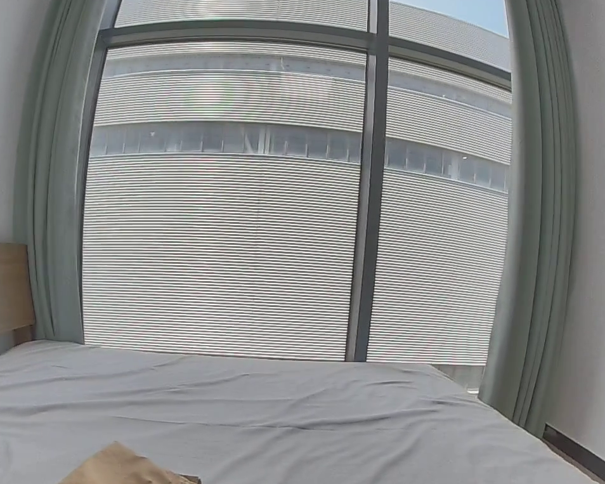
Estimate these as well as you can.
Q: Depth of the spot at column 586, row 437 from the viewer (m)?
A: Depth: 1.064 meters.
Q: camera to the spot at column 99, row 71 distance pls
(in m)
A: Around 1.603 meters.
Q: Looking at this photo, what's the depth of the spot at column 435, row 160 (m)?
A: 1.614 meters from the camera.
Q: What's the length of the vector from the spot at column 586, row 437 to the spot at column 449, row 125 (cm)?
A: Close to 168.8 centimeters.
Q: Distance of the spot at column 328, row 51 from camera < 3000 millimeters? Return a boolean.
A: True
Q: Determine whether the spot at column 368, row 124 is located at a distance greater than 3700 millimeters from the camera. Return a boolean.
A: False
